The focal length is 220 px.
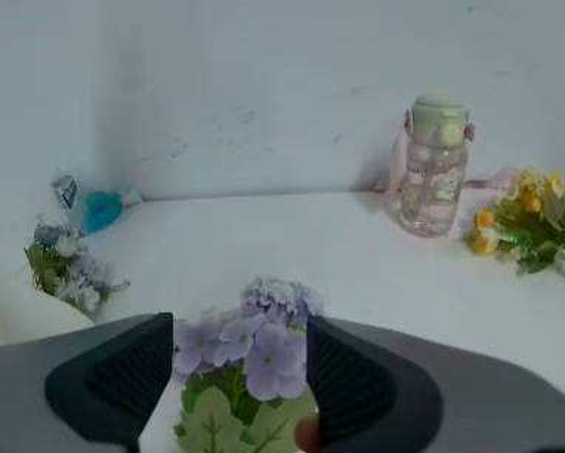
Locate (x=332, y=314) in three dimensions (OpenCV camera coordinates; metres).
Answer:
(0.056, 0.095, 0.241)

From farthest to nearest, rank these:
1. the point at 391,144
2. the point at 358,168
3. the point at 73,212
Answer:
the point at 73,212, the point at 358,168, the point at 391,144

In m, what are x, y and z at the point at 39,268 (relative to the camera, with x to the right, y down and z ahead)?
(-0.327, 0.067, 0.197)

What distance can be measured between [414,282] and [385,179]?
22.3cm

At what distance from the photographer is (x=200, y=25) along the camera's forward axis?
0.956 feet

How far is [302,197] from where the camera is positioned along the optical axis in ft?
1.468

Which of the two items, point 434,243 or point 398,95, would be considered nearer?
point 434,243

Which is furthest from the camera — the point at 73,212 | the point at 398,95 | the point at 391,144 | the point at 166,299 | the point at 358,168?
the point at 73,212

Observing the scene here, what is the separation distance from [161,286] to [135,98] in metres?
0.423

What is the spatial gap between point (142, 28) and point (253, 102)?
28.5 centimetres

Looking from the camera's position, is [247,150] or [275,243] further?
[247,150]

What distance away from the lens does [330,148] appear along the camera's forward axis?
0.405 metres

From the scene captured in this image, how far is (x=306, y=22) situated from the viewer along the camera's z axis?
0.912 ft

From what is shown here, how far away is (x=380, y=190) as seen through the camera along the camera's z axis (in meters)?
0.421

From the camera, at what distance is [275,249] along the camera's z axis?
339mm

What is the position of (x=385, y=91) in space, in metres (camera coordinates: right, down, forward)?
(0.176, -0.216, 0.326)

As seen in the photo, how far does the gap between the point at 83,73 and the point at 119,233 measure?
0.438 meters

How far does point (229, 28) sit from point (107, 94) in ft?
1.169

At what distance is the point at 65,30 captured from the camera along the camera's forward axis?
277 millimetres

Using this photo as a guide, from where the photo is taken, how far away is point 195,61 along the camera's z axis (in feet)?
1.094

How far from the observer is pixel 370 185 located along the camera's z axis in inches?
17.12

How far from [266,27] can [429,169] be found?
0.323 metres
